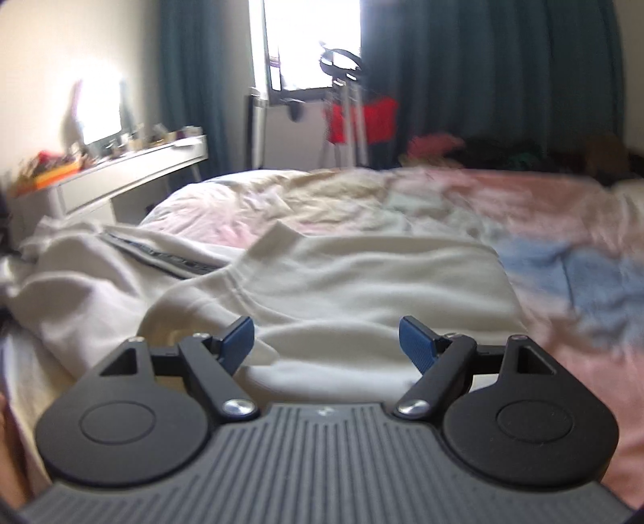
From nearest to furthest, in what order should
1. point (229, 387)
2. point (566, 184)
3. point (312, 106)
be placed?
point (229, 387)
point (566, 184)
point (312, 106)

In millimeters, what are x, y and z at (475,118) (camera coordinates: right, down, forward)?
(792, -733, 1362)

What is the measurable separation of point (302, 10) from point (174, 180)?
1474 mm

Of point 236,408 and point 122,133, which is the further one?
point 122,133

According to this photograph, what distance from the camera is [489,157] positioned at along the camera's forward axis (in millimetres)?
1144

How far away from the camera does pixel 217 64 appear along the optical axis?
5.441 feet

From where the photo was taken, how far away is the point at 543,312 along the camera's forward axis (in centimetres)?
23.0

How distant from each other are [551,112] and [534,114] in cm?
11.9

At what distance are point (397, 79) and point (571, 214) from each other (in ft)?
4.24

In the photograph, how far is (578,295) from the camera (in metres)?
0.24

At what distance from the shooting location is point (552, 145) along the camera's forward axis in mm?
1256

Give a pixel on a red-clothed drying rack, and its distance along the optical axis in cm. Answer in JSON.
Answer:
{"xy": [362, 117], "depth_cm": 118.5}

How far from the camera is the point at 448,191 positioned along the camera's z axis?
0.55m

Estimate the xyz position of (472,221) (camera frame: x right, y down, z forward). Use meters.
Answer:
(0.239, -0.054, 0.458)

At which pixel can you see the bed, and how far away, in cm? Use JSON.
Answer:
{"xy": [523, 210], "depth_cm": 46.0}

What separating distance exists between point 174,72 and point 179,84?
0.353 ft

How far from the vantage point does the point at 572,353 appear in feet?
0.59

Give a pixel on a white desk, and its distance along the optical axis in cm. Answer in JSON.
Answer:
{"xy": [133, 169], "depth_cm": 121.7}

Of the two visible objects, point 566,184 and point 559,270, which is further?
point 566,184

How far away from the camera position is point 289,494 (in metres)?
0.04
